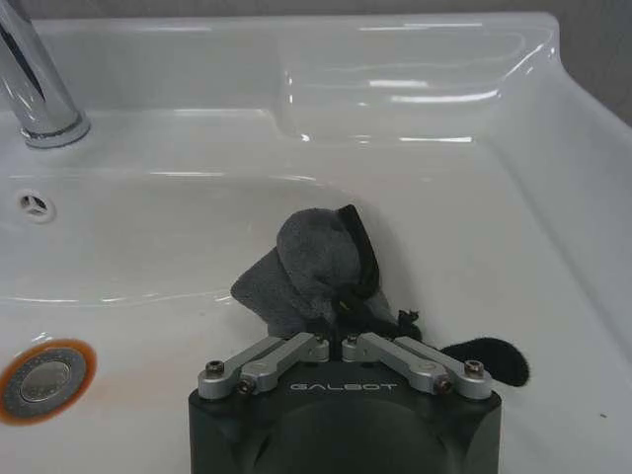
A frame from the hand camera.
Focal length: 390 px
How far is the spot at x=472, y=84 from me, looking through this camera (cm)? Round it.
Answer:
33
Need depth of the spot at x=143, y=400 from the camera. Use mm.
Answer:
306
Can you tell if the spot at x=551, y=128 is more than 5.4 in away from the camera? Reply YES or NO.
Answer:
YES.
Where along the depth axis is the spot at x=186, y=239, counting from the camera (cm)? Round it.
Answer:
32
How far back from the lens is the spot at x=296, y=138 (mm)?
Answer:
332
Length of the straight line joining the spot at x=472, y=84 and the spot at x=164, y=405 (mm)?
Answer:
369
